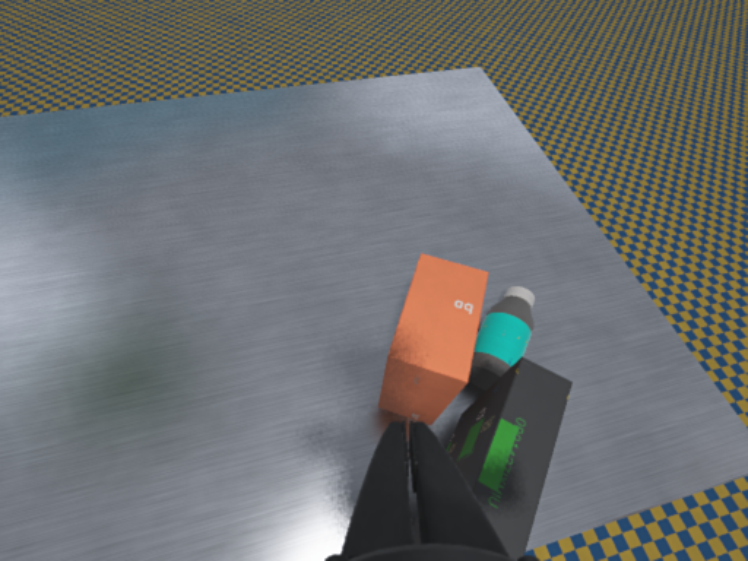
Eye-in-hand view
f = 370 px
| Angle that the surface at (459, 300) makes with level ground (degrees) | 0° |
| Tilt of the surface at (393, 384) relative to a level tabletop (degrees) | 90° |
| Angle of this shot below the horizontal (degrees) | 58° |
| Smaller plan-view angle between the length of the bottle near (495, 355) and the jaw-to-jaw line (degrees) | 60° |
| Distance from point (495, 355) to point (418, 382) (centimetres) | 11.1 cm |
